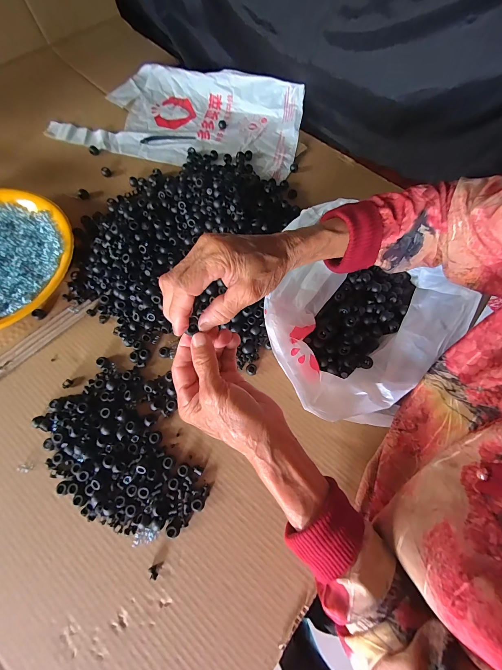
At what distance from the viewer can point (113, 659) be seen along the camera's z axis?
275 mm

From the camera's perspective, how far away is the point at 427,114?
0.439m

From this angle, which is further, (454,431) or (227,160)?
(227,160)

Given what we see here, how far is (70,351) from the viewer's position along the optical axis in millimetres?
389

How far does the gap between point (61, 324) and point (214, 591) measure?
1.267 ft

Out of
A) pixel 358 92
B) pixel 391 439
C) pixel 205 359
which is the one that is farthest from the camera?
pixel 358 92

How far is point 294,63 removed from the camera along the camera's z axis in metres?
0.501

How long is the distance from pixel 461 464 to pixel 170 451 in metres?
0.300

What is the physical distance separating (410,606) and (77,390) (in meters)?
0.408

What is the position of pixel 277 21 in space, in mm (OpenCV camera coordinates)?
(45, -535, 474)

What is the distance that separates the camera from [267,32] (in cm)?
48.7

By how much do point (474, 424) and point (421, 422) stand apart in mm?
52

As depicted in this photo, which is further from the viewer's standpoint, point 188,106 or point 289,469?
point 188,106

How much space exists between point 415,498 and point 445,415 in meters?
0.088

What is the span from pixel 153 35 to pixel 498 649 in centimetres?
106.3

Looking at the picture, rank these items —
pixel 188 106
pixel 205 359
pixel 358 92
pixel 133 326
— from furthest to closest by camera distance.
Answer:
pixel 188 106, pixel 358 92, pixel 133 326, pixel 205 359

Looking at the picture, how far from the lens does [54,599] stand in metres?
0.290

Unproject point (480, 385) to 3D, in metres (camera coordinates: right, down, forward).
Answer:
(0.203, 0.045, 0.246)

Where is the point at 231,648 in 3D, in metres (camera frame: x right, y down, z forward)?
(-0.020, 0.319, 0.282)

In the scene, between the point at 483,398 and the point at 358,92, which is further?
the point at 358,92

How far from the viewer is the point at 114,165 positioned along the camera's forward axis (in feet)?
1.651

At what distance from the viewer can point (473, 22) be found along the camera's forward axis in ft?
1.157

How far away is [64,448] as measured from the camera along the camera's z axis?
334mm
